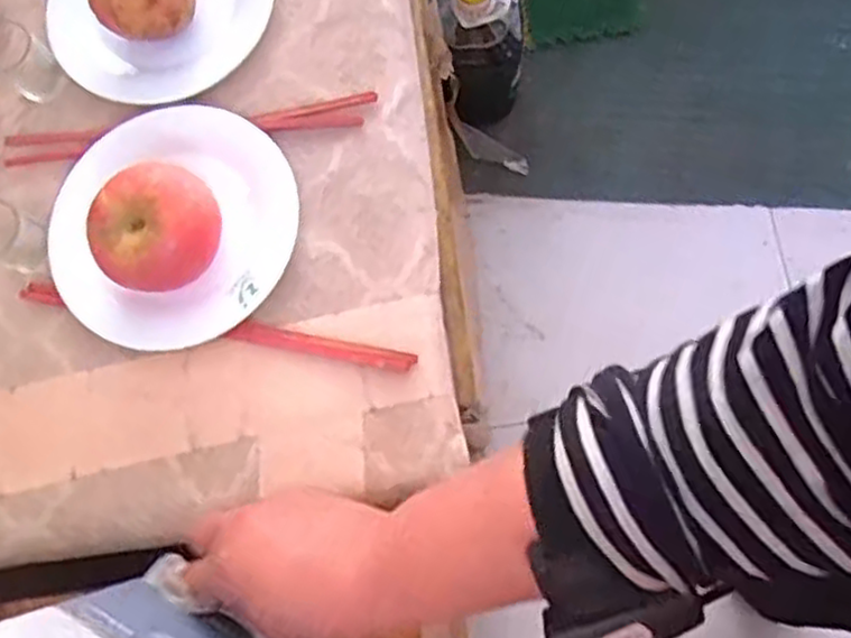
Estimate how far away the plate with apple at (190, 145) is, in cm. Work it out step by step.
Opposite edges: (47, 227), (299, 227)
Real size ≈ 14.2 cm
Size in the image = 299 - 47 = 252 px
Focal length ≈ 780 px
Depth = focal length · real size / size in the image = 780 · 14.2 / 252 = 44.0 cm
